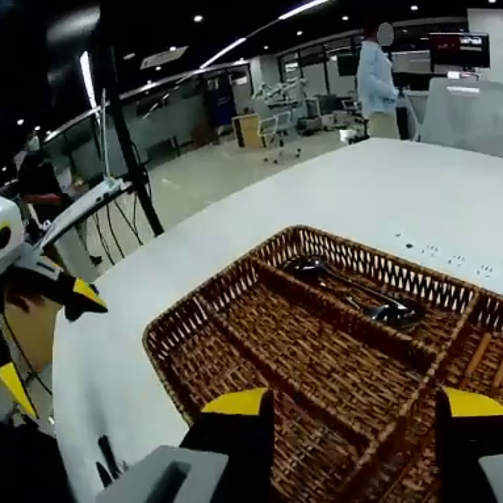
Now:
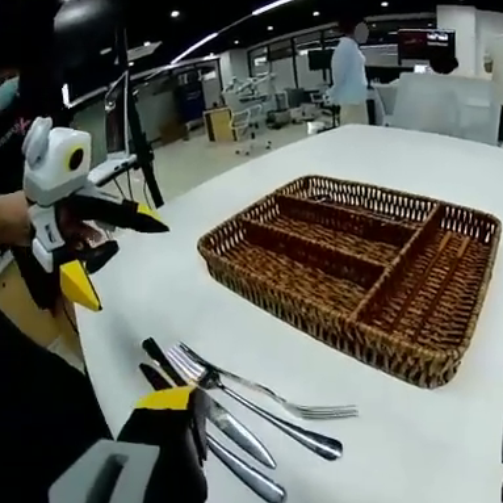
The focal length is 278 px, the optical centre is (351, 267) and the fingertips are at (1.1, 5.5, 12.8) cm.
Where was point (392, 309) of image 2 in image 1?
[379, 481]
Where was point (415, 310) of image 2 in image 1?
[412, 484]
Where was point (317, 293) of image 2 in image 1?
[278, 436]
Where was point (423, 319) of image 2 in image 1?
[421, 499]
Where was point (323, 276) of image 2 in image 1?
[292, 408]
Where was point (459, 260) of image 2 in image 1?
[496, 388]
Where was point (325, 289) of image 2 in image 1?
[289, 432]
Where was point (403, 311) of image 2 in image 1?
[394, 485]
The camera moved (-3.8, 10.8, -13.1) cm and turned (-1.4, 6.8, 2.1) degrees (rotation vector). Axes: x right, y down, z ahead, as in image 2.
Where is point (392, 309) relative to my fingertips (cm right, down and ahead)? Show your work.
Same point in image 1: (379, 481)
Lens distortion: too large to triangulate
Estimated depth ~ 29.7 cm
Right of the camera = (x - centre x) * depth / focal length = (392 - 351) * 29.7 / 278 = 4.4 cm
Down from the camera = (y - centre y) * depth / focal length = (309 - 267) * 29.7 / 278 = 4.5 cm
Offset = (right, down, depth) - fingertips = (4.4, 4.5, 29.7) - (1.1, 5.5, 12.8) = (3.3, -1.0, 16.9) cm
Between the fingers? no
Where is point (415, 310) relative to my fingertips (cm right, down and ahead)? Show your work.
Same point in image 1: (412, 484)
Lens distortion: too large to triangulate
Estimated depth ~ 29.1 cm
Right of the camera ~ 6.9 cm
Down from the camera ~ 4.6 cm
Offset = (right, down, depth) - fingertips = (6.9, 4.6, 29.1) - (1.1, 5.5, 12.8) = (5.8, -0.9, 16.3) cm
Between the fingers? no
